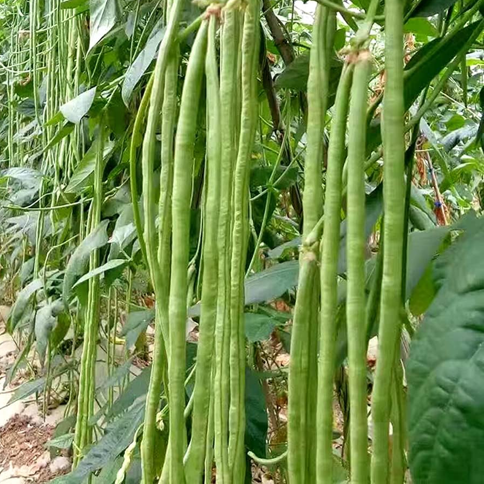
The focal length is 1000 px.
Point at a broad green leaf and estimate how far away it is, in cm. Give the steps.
Location: (255, 414)
Edges: (250, 369), (259, 456)
Span in pixels = √((259 − 250)² + (456 − 369)²) = 87 px
True span ≈ 10.0 cm
Distance from the camera = focal length × true span / span in pixels = 1000 × 10.0 / 87 = 114.9 cm
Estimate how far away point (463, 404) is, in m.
0.83
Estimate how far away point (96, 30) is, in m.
1.31
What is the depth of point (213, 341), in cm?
89.5
